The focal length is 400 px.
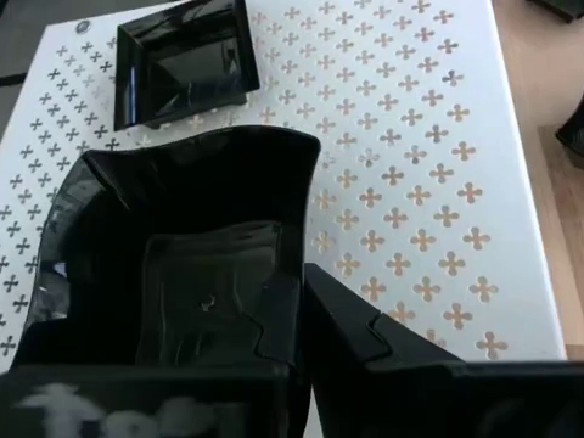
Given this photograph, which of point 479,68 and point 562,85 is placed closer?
point 479,68

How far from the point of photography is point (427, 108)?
0.488 ft

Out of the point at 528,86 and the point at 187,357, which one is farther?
the point at 528,86

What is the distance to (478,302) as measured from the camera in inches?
4.73

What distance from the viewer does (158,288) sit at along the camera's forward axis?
5.62 inches

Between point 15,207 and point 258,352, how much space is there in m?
0.164

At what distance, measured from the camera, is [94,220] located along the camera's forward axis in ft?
0.439

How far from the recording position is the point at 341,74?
0.533 feet

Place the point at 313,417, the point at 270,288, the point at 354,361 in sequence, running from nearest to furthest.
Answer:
the point at 354,361 → the point at 270,288 → the point at 313,417

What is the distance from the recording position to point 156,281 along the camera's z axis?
144 mm

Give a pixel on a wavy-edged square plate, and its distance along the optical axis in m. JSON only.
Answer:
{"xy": [186, 268], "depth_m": 0.144}

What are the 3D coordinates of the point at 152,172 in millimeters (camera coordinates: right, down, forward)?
(-48, -16, 134)

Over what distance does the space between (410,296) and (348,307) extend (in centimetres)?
5.3

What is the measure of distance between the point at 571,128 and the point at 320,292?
262 mm

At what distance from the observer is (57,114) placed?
7.37 inches

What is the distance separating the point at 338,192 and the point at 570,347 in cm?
19.9

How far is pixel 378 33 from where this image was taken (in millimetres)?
167

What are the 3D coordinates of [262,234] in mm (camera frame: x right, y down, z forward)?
(-11, 5, 142)
